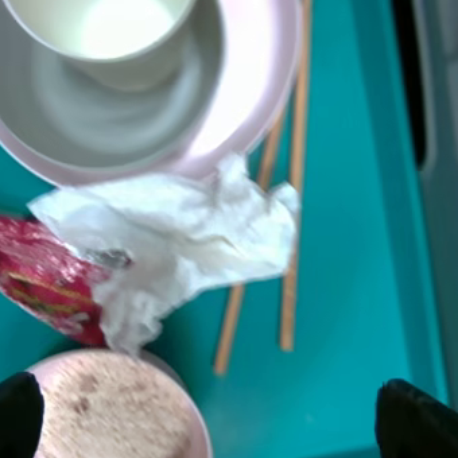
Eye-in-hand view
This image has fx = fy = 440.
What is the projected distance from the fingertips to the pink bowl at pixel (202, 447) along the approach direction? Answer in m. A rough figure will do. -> 0.10
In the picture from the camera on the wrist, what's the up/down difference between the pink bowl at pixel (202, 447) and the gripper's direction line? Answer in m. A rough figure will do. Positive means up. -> -0.14
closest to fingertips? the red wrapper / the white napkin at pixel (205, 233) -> white napkin
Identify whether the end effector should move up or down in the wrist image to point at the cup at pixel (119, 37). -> up
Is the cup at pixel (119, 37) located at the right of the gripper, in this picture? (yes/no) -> no
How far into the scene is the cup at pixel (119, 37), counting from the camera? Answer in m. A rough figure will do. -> 0.16
